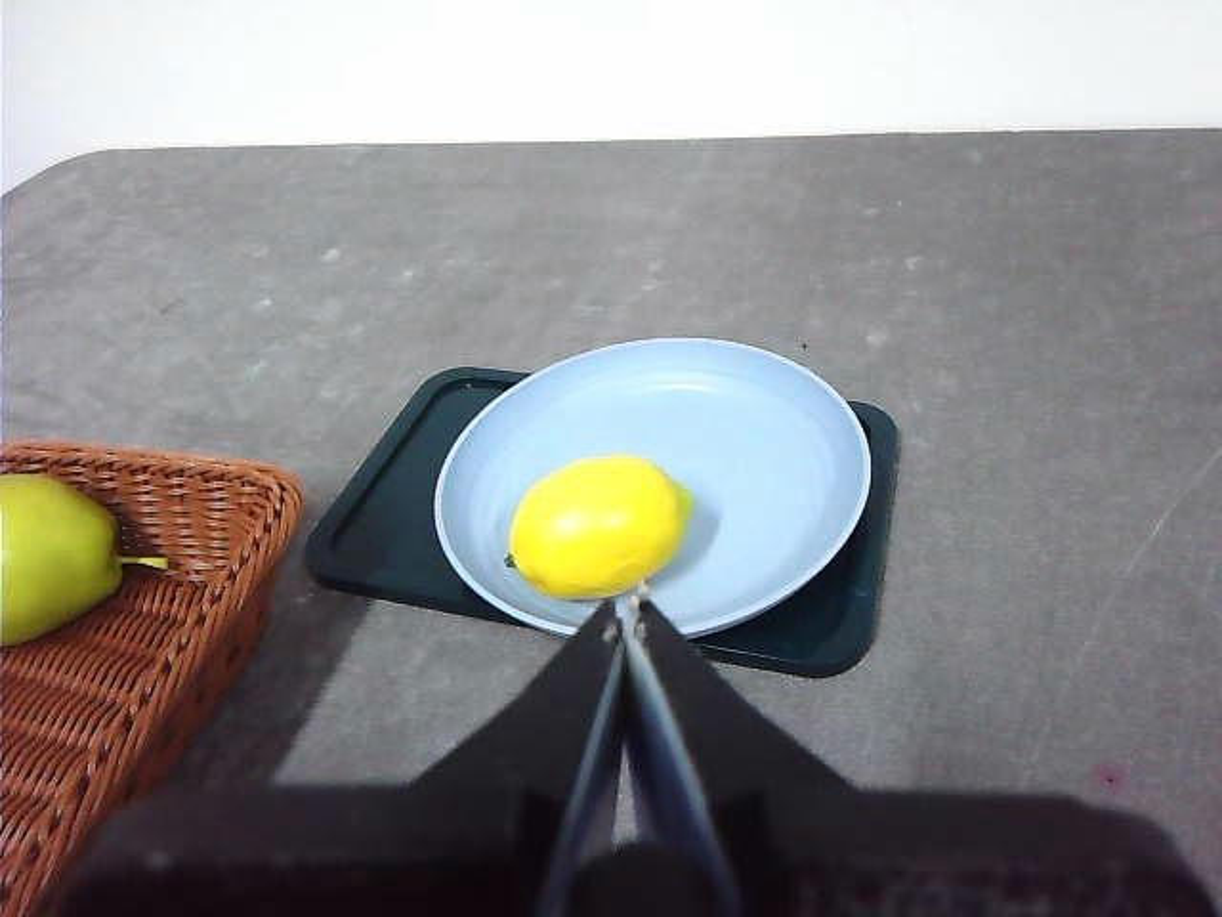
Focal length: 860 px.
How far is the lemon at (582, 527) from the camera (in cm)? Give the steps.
Real span: about 7.1 cm
Endpoints: (510, 527), (686, 527)
Span in pixels = 686 - 510 = 176 px
Depth = focal length * real span / span in pixels = 860 * 7.1 / 176 = 34.7 cm
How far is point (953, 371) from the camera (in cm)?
46.3
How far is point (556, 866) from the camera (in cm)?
7.4
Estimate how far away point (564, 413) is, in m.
0.452
